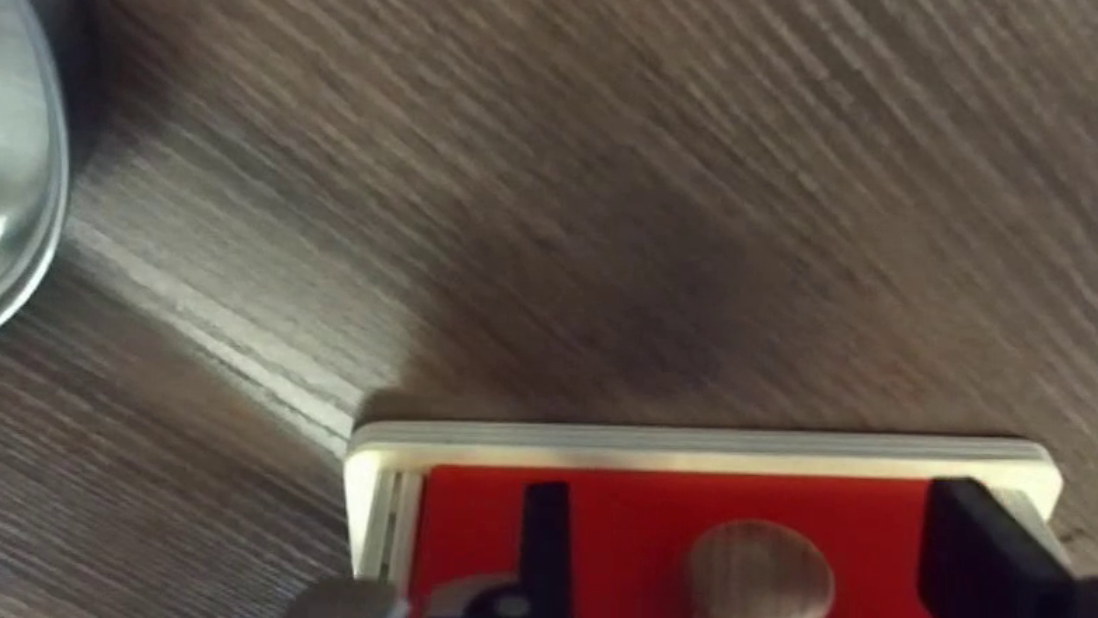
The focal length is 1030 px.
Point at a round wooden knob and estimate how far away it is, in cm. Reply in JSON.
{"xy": [760, 592], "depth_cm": 17.7}
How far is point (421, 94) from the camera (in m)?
0.18
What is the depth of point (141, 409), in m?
0.22
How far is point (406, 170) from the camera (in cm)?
18.5
